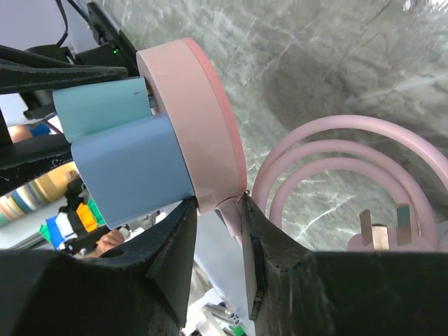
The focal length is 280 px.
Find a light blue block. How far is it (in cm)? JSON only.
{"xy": [91, 108], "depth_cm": 12.8}
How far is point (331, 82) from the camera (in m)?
0.17
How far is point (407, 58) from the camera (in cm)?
13.4
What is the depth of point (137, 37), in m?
0.36
